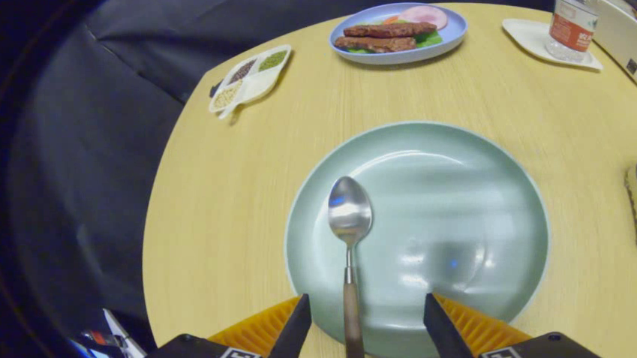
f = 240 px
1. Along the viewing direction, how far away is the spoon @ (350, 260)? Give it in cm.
18.1 centimeters
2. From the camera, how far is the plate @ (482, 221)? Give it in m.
0.153 meters
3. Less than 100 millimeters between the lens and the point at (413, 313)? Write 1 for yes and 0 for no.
0
